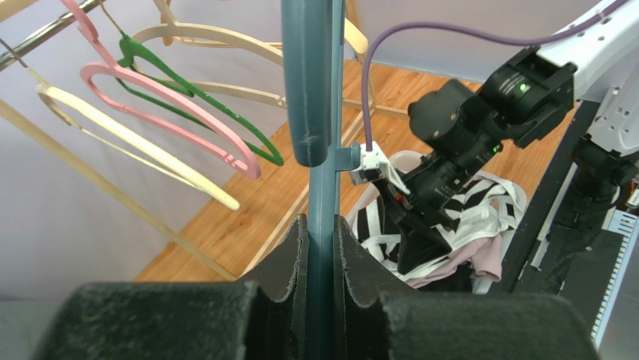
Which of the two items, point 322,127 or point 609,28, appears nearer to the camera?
point 322,127

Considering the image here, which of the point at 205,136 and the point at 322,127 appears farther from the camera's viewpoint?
the point at 205,136

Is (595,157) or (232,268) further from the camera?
(232,268)

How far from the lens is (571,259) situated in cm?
56.2

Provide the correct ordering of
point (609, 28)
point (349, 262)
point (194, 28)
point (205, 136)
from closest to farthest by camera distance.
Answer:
point (349, 262)
point (609, 28)
point (194, 28)
point (205, 136)

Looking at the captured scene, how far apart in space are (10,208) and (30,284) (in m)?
0.18

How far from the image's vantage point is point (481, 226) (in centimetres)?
50.6

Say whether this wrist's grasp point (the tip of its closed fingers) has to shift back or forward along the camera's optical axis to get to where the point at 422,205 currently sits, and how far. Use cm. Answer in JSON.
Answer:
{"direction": "forward", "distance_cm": 23.3}

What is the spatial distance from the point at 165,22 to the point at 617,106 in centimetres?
66.3

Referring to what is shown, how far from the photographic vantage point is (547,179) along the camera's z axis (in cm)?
67.1

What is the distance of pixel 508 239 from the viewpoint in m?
0.51

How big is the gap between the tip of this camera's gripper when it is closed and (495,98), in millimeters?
287

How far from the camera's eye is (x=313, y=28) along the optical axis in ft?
0.26

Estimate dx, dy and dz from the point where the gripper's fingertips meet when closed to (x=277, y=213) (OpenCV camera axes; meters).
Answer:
(-0.120, 0.059, 0.672)

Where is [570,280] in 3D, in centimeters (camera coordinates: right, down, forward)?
(41.6, 16.6, 54.3)

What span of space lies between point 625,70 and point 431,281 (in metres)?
0.66

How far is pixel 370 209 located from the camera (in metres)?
0.55

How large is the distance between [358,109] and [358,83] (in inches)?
5.01

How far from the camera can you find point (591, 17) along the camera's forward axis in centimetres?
32.8

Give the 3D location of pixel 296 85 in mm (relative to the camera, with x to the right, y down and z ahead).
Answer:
(-8, -26, 88)

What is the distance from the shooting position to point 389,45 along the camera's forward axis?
1065mm

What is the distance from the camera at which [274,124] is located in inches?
39.51

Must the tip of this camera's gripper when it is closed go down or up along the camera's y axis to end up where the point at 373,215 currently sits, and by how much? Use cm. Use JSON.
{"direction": "down", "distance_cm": 3.6}

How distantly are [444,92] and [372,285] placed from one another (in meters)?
0.30

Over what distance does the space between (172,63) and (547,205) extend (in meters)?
0.84

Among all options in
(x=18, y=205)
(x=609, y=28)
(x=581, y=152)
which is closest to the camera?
(x=609, y=28)

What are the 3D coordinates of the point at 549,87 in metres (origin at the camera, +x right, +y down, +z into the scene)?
(0.224, -0.095, 0.320)
